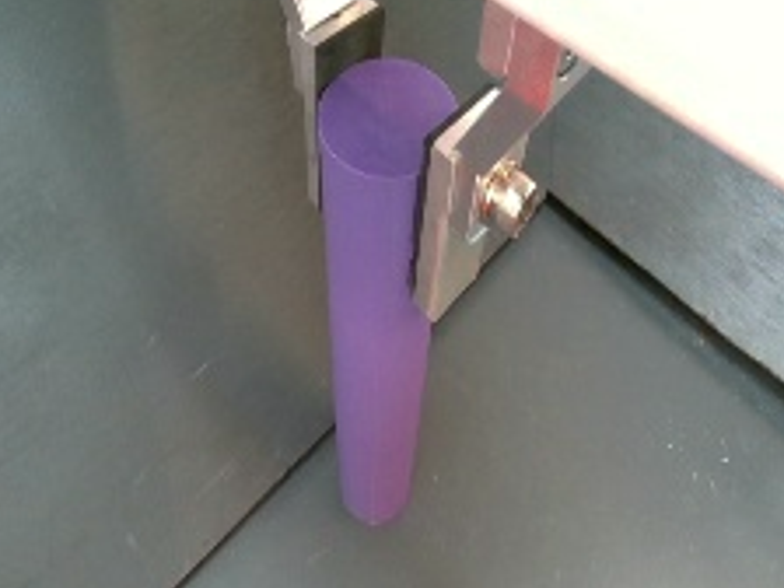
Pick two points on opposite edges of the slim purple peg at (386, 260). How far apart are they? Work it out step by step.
True span ≈ 14.9 cm
Endpoints: (386, 61), (386, 519)
Span in pixels = 519 − 61 = 458 px
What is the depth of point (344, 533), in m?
0.238
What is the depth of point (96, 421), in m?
0.201
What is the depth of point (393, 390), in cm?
18.5
